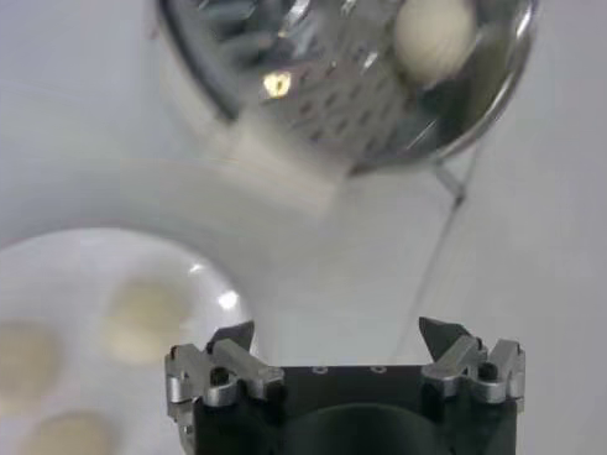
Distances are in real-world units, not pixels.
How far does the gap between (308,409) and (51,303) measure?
0.344 metres

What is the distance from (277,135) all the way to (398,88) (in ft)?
0.533

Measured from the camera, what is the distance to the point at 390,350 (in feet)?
1.833

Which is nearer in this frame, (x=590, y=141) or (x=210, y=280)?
(x=210, y=280)

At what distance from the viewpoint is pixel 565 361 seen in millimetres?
719

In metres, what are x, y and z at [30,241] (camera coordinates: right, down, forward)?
(-0.236, 0.012, 0.359)

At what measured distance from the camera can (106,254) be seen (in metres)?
0.395

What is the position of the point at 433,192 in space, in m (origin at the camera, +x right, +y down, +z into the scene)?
(0.184, -0.050, 0.570)

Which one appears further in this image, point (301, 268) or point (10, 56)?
point (301, 268)

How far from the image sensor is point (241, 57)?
298 mm

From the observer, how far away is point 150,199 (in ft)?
1.386

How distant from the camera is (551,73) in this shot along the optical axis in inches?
25.43

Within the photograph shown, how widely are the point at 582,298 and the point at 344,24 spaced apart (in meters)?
0.692

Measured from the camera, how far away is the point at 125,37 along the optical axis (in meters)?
0.404

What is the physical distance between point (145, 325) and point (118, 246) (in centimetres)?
9.0

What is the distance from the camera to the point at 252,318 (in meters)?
0.475

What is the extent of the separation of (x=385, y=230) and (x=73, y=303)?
0.367 m

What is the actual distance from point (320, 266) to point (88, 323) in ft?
0.846

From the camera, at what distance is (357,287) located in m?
0.530

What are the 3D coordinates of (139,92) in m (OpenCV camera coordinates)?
(-0.163, -0.134, 0.412)

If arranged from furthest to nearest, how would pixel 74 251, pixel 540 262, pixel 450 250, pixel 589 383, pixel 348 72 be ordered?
pixel 589 383, pixel 540 262, pixel 450 250, pixel 74 251, pixel 348 72

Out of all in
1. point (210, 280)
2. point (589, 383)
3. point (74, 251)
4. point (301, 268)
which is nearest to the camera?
point (74, 251)

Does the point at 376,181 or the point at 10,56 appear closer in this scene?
the point at 10,56
